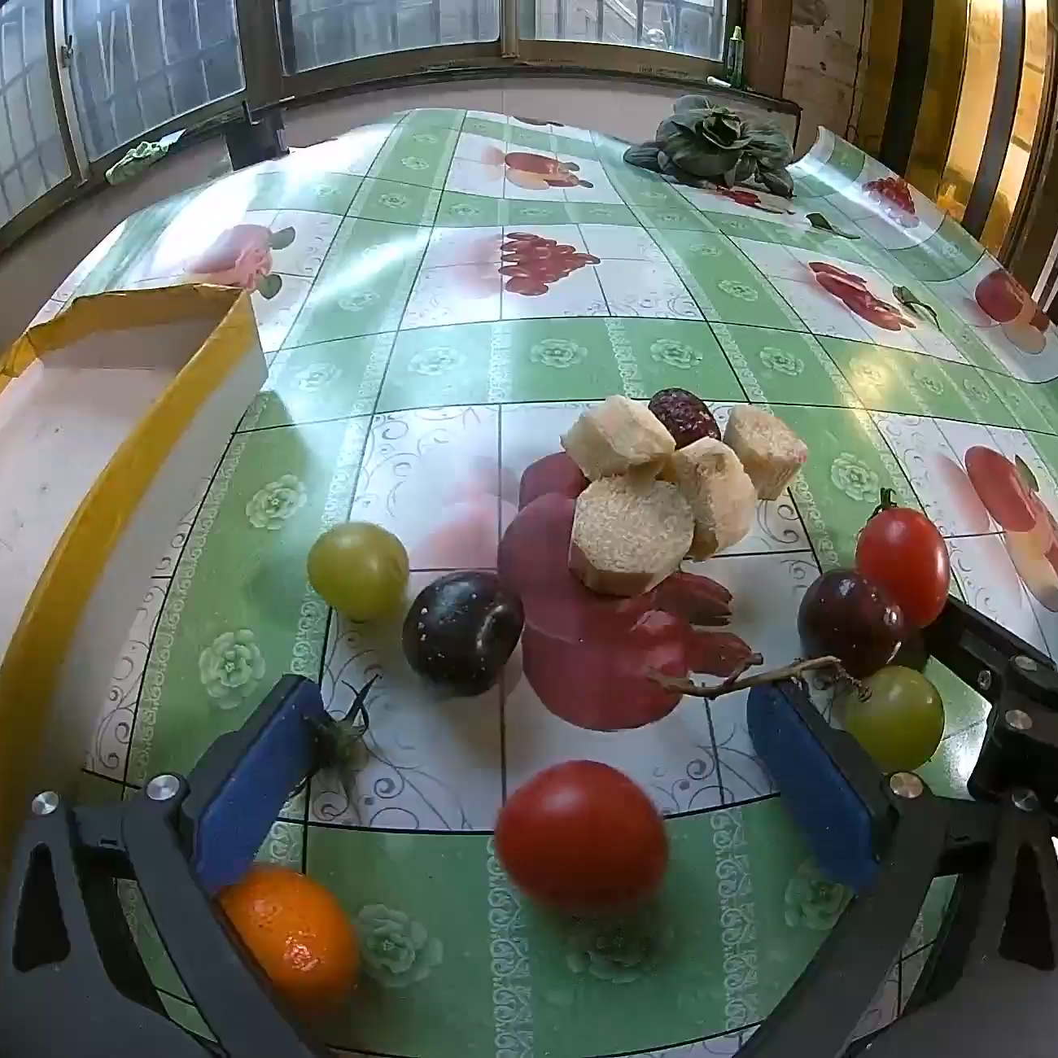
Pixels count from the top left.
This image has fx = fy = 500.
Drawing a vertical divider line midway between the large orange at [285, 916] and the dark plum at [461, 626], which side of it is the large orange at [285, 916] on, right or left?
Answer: left
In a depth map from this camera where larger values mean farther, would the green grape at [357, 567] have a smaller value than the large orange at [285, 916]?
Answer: no
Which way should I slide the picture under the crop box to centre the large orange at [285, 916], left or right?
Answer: right
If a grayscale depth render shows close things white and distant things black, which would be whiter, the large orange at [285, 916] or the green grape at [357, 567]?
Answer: the large orange
